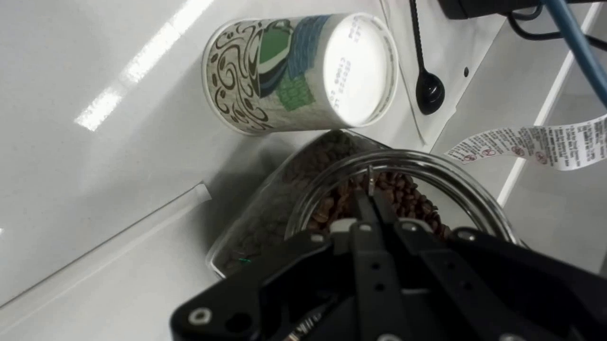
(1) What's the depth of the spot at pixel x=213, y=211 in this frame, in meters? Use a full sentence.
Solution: Looking through the camera, the spot at pixel x=213, y=211 is about 0.27 meters away.
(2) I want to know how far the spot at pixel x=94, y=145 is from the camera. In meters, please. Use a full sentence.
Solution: Measured from the camera, the spot at pixel x=94, y=145 is 0.21 meters away.
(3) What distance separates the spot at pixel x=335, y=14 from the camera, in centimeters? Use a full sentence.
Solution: From the viewpoint of this photo, the spot at pixel x=335, y=14 is 19 centimeters away.
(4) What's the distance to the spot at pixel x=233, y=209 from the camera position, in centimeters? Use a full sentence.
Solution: Along the camera's viewing axis, the spot at pixel x=233, y=209 is 28 centimeters out.
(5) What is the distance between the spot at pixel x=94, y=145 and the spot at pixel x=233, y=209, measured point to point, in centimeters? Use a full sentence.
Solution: In the real scene, the spot at pixel x=94, y=145 and the spot at pixel x=233, y=209 are separated by 11 centimeters, point to point.
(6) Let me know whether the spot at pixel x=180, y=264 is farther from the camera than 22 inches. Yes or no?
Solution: no
